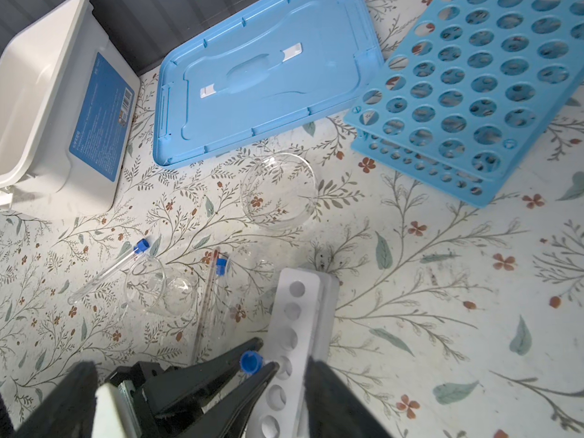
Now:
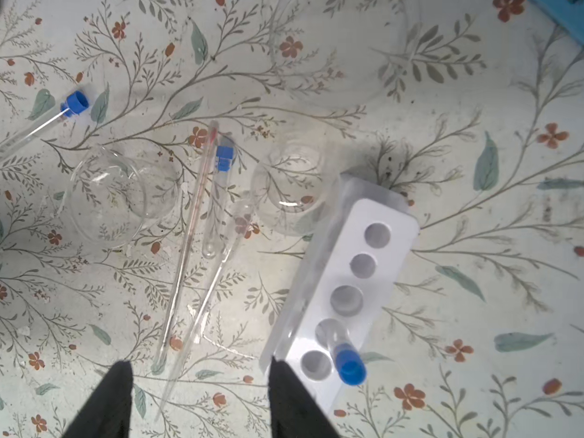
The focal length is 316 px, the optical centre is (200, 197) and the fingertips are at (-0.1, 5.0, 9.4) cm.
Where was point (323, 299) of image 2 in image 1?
[273, 341]
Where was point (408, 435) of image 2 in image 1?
out of view
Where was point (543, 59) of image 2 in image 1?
[395, 187]
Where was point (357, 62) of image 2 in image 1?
[292, 204]
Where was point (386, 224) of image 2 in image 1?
[301, 280]
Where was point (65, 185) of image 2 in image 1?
[129, 297]
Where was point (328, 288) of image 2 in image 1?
[274, 332]
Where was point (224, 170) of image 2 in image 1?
[222, 274]
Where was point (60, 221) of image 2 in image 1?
[122, 323]
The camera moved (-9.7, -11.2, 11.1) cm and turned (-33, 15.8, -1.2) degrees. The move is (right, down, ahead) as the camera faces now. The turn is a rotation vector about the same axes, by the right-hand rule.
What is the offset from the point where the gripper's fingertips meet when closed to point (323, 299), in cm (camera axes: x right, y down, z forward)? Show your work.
In image 1: (273, 341)
Lens distortion: small
Without the rotation = (273, 341) rotated by (33, -15.8, 1.2) degrees = (179, 148)
Parallax in y = 148 - 299 = -151 px
Pixels from centre = 148 - 197 = -49 px
Depth = (focal length · move down - pixels from centre · move ahead) / parallax = (316 · (-11.2) - (-49) · 11.1) / (-151) = (-3539.2 - (-543.9)) / (-151) = -2995.3 / (-151) = 19.8 cm
Right of the camera ≈ 7.8 cm
Down from the camera ≈ 6.0 cm
Offset = (right, down, depth) - fingertips = (7.8, 6.0, 19.8) - (-0.1, 5.0, 9.4) = (7.9, 1.0, 10.4) cm
Is that point where the fingertips would close? no
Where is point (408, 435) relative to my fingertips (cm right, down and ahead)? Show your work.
In image 1: out of view, so can't triangulate
Depth ≈ 23.0 cm
Right of the camera ≈ 15.2 cm
Down from the camera ≈ 16.2 cm
Offset = (right, down, depth) - fingertips = (15.2, 16.2, 23.0) - (-0.1, 5.0, 9.4) = (15.3, 11.2, 13.6) cm
Is that point where the fingertips would close? no
